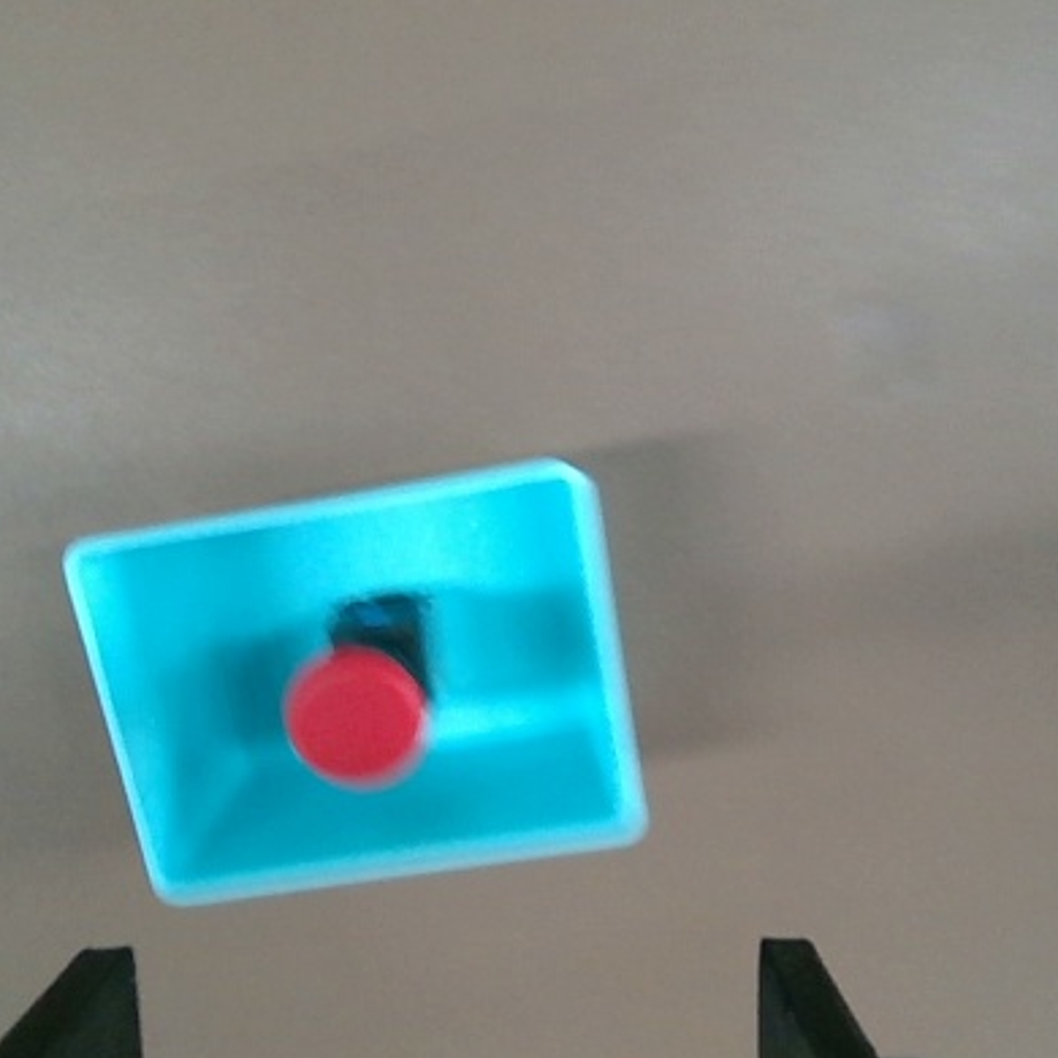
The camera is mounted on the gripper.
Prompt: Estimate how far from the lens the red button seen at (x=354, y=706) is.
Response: 0.283 meters

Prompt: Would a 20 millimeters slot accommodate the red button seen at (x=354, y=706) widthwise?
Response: No

